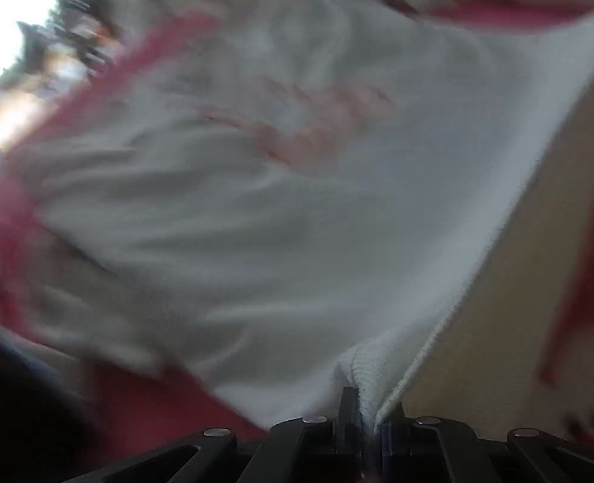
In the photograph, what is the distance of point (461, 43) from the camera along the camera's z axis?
0.445 meters

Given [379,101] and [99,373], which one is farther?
[379,101]

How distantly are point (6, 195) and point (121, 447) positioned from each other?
1.292 ft

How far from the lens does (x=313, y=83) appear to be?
45.2 cm

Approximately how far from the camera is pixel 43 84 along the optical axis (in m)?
1.951

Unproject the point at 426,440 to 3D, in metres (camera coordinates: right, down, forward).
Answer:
(0.030, 0.047, 0.095)

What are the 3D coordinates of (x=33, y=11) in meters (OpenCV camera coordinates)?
(-1.469, -1.271, 1.900)

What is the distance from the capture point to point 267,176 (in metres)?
0.355

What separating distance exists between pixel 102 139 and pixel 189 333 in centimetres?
32.0

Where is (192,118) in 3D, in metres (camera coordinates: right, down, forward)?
(-0.112, -0.130, 0.456)

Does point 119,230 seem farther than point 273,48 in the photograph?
No

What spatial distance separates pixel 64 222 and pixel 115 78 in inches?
11.91

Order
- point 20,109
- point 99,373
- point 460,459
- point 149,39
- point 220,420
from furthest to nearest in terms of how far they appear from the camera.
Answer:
1. point 20,109
2. point 149,39
3. point 99,373
4. point 220,420
5. point 460,459

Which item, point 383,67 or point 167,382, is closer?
point 167,382

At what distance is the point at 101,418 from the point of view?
0.258m

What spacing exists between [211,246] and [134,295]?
0.067 m

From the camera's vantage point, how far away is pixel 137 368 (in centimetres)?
27.2

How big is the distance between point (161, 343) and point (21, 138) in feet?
1.601

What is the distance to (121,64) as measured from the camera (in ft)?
2.084

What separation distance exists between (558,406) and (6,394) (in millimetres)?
307

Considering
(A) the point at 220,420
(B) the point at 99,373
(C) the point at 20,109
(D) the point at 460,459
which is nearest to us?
(D) the point at 460,459

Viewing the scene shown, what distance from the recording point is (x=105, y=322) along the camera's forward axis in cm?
30.4

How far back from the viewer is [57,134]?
53.4 centimetres
